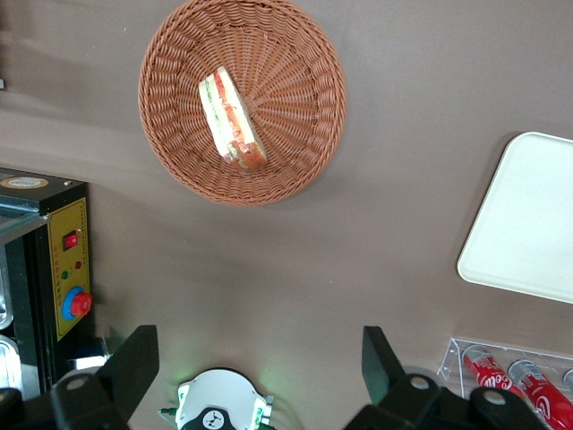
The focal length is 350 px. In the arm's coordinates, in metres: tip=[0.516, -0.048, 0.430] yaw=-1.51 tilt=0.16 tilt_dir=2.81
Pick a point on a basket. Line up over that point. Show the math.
Basket: pixel (299, 157)
Going straight down, the gripper lands at: (295, 174)
Offset right in the image ≈ 0.007 m
Offset up in the image ≈ 0.025 m
Image right, in the arm's axes = (cos(yaw), sin(yaw)) = (cos(-1.51), sin(-1.51)) = (0.061, -0.998)
Image up, in the arm's axes = (-sin(yaw), cos(yaw)) = (0.998, 0.061)
Move = offset right × image right + offset up × image up = 0.007 × (0.061, -0.998) + 0.025 × (0.998, 0.061) = (0.025, -0.005) m
Target = tip + move = (0.516, -0.048) + (0.025, -0.005) = (0.541, -0.053) m
Length of the move = √(0.025² + (-0.005)²) = 0.025 m
Already lined up (within 0.02 m)? 0.025 ≥ 0.02, so no
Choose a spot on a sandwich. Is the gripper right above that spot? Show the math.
Sandwich: pixel (231, 120)
Going straight down, the gripper lands at: (295, 174)
Offset right in the image ≈ -0.079 m
Offset up in the image ≈ 0.084 m
Image right, in the arm's axes = (cos(yaw), sin(yaw)) = (cos(-1.51), sin(-1.51)) = (0.061, -0.998)
Image up, in the arm's axes = (-sin(yaw), cos(yaw)) = (0.998, 0.061)
Move = offset right × image right + offset up × image up = -0.079 × (0.061, -0.998) + 0.084 × (0.998, 0.061) = (0.079, 0.084) m
Target = tip + move = (0.516, -0.048) + (0.079, 0.084) = (0.595, 0.036) m
Length of the move = √(0.079² + 0.084²) = 0.115 m
Lined up (within 0.02 m)? 0.115 ≥ 0.02, so no
